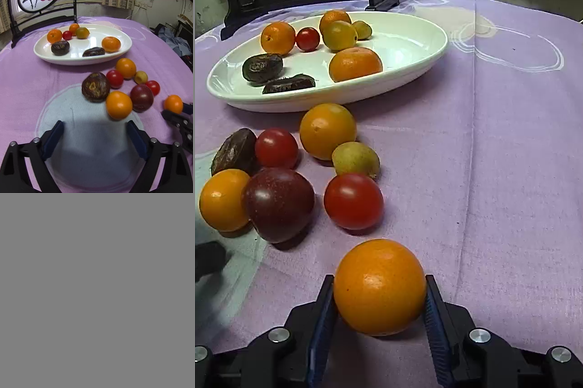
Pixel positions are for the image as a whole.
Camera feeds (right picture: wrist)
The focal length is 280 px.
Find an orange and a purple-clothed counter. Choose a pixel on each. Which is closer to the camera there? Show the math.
Orange: at (380, 287), depth ≈ 9.5 cm
Purple-clothed counter: at (537, 185), depth ≈ 15.3 cm
Compare the depths: 9.5 < 15.3
Closer: orange
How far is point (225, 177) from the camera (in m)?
0.140
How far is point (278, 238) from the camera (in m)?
0.135
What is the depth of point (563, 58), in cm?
25.5
